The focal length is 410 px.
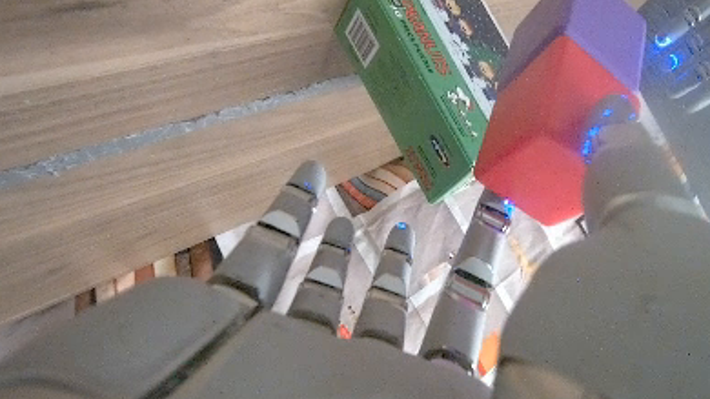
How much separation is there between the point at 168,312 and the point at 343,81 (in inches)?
14.56

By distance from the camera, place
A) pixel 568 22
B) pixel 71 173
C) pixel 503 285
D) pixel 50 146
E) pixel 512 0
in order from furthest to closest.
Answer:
1. pixel 503 285
2. pixel 512 0
3. pixel 71 173
4. pixel 50 146
5. pixel 568 22

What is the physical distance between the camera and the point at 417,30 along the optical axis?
31.3 cm

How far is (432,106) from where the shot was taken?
28.8 cm

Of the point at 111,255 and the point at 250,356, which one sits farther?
the point at 111,255

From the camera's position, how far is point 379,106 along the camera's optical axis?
0.325 metres

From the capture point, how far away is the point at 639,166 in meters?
0.081

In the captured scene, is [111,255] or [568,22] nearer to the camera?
[568,22]

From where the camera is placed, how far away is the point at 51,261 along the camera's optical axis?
17.09 inches

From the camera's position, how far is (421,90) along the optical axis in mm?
291

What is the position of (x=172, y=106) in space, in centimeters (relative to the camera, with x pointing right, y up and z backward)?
(-12.7, 6.0, -33.3)

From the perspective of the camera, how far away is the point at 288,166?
52.0cm

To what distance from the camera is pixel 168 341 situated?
66 mm

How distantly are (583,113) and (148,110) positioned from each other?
0.965 ft

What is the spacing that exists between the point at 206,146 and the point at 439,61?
219mm

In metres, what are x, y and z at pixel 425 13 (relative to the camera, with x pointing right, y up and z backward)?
(0.058, 0.133, -0.327)

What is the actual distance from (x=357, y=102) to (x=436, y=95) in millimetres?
192

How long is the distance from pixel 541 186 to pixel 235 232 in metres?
0.517

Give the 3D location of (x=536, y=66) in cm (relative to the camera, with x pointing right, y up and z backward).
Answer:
(6.6, 4.5, -14.3)

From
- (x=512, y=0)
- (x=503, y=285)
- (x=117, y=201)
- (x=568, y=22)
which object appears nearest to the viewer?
(x=568, y=22)

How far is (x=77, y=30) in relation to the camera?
0.819 ft

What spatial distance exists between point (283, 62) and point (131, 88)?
0.105 m

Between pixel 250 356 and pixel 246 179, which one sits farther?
pixel 246 179
